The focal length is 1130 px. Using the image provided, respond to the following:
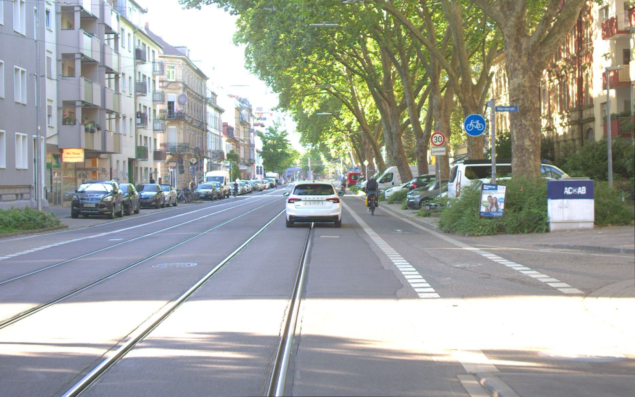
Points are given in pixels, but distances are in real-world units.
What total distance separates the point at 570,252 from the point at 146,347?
1468 cm

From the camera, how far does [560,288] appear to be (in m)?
15.4

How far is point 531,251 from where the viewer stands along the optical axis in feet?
76.8

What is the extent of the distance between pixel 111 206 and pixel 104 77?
24.8m

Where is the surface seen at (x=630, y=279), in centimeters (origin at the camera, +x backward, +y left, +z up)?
(-1640, -455, -123)

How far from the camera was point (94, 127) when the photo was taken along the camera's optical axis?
67080 mm

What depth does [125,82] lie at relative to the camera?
79.6 meters

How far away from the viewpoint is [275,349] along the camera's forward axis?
1000 cm

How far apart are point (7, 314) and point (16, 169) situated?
4337cm

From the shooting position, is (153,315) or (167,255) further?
(167,255)

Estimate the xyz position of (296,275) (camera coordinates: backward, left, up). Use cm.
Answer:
(-1759, 29, -125)

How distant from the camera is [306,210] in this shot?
3373cm

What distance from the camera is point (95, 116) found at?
67136 mm

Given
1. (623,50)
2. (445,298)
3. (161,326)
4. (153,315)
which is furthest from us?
(623,50)

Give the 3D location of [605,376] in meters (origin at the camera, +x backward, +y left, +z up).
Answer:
(-9.07, -2.32, -1.45)

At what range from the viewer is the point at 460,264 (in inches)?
771

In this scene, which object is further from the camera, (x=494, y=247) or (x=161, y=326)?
(x=494, y=247)

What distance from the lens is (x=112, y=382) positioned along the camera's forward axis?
336 inches

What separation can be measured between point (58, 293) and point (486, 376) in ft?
26.1

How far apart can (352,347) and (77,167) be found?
2405 inches

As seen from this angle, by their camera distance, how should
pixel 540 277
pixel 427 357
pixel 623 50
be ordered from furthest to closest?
pixel 623 50
pixel 540 277
pixel 427 357

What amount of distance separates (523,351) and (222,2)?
1328 inches

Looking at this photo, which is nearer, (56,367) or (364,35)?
(56,367)
